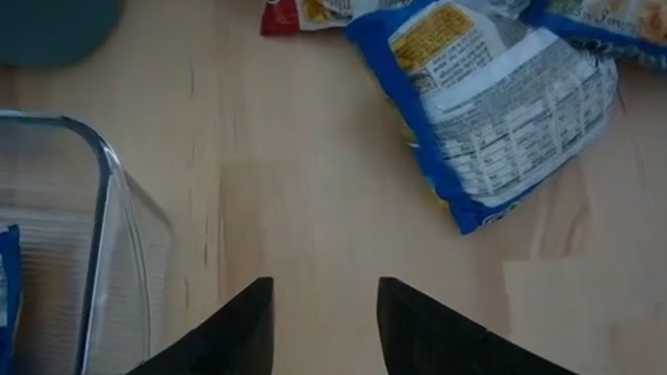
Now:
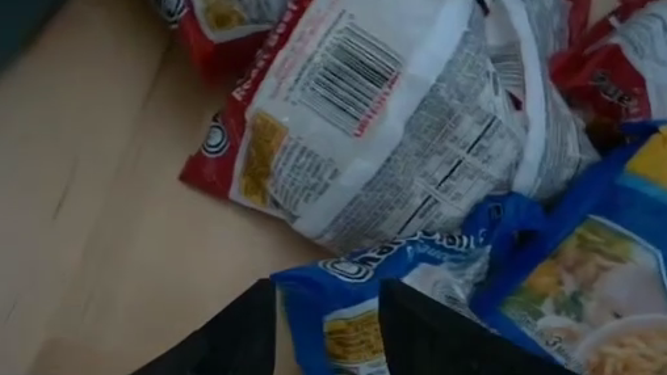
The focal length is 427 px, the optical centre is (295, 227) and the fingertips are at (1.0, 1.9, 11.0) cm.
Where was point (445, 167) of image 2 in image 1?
out of view
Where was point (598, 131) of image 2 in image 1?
out of view
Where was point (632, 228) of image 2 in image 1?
out of view
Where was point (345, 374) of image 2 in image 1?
[420, 78]
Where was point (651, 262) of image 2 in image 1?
out of view
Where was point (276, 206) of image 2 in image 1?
[334, 16]
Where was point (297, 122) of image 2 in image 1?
out of view
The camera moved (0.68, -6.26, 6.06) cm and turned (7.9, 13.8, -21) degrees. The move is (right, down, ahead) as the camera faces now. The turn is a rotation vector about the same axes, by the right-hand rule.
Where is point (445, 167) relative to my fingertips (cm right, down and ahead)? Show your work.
Match in image 1: out of view, so can't triangulate
Estimated depth ≈ 14.0 cm
Right of the camera = (x - centre x) × depth / focal length = (445 - 295) × 14.0 / 427 = 4.9 cm
Down from the camera = (y - centre y) × depth / focal length = (167 - 227) × 14.0 / 427 = -2.0 cm
From the fingertips = (right, down, depth) - fingertips = (4.9, -2.0, 14.0) - (1.0, 1.9, 11.0) = (3.9, -3.9, 3.0) cm
Would the fingertips close on that exact spot? no
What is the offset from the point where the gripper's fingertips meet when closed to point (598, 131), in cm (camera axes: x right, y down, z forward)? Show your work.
Match in image 1: out of view, so can't triangulate
Estimated depth ≈ 20.4 cm
Right of the camera ≈ 14.7 cm
Down from the camera ≈ -4.7 cm
From the fingertips = (right, down, depth) - fingertips = (14.7, -4.7, 20.4) - (1.0, 1.9, 11.0) = (13.7, -6.6, 9.4) cm
Would the fingertips close on that exact spot? no
